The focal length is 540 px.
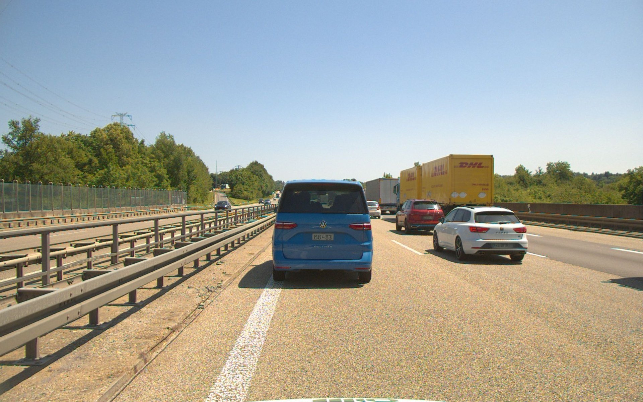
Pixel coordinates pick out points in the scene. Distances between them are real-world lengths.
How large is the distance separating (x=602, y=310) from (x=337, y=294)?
3985mm

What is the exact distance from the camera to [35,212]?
154 ft

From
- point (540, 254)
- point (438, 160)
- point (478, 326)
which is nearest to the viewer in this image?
point (478, 326)

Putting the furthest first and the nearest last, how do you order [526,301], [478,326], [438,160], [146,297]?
[438,160], [526,301], [146,297], [478,326]

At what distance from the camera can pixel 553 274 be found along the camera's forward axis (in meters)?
11.8

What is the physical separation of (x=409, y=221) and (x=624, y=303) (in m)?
17.1

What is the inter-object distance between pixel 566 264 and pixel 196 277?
9.44 metres

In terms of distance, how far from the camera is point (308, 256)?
957cm

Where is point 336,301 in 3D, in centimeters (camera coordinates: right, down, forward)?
(15, 151, 830)

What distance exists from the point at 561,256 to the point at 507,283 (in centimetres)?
643

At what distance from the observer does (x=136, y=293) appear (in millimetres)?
6891

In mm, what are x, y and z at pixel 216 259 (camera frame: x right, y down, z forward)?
(-2678, 1427, 13143)

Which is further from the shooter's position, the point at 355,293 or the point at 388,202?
the point at 388,202

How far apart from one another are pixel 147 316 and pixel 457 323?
3877 millimetres

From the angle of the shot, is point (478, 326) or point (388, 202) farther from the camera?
point (388, 202)

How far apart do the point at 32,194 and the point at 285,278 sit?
4382 centimetres

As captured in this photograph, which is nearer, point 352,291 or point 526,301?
point 526,301

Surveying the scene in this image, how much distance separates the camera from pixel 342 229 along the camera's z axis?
9.60 m

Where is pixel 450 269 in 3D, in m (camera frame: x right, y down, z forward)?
(2.88, 1.58, 12.54)

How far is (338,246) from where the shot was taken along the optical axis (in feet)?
31.4

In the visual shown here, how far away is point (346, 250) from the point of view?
9584 millimetres

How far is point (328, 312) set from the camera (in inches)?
297

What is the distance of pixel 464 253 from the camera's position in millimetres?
14446
